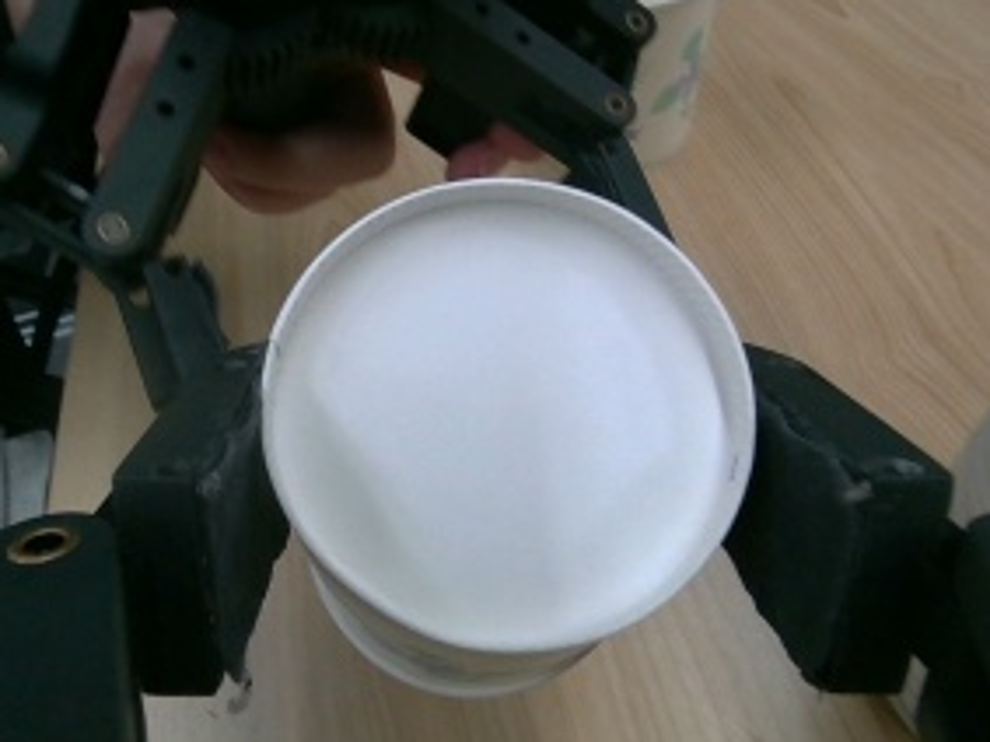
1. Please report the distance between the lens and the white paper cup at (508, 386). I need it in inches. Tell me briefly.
The white paper cup at (508, 386) appears at a camera distance of 3.6in.
